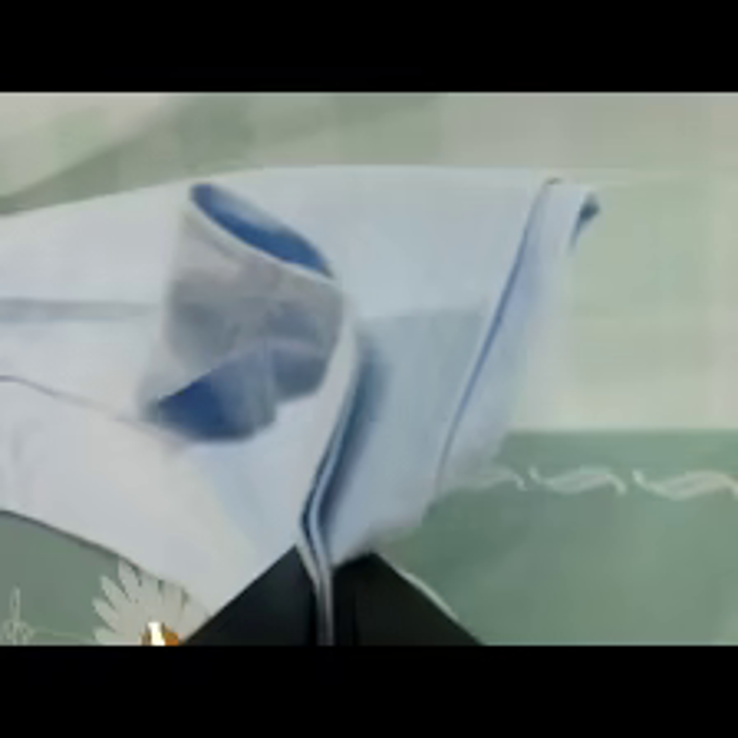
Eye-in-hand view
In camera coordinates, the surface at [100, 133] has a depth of 355mm.
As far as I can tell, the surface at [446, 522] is 282mm from the camera.
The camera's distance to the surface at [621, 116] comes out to 232mm.
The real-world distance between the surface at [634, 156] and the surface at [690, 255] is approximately 35mm.
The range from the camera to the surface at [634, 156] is 234mm.
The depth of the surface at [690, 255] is 234mm.
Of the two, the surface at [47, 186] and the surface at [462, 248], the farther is the surface at [47, 186].
